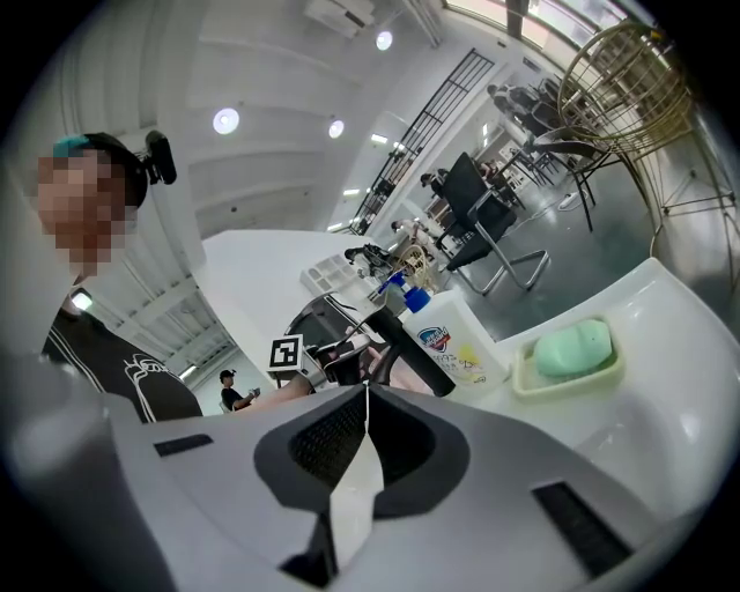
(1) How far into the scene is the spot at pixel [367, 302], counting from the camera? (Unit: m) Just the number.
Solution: 2.93
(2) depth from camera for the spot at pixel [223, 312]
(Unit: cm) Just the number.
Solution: 153
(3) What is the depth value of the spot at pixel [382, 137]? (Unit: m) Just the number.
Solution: 4.15
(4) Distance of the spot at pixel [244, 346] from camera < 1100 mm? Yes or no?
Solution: no
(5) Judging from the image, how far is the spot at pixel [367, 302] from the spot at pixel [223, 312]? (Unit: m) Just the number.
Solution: 2.05
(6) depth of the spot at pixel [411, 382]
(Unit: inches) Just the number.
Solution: 12
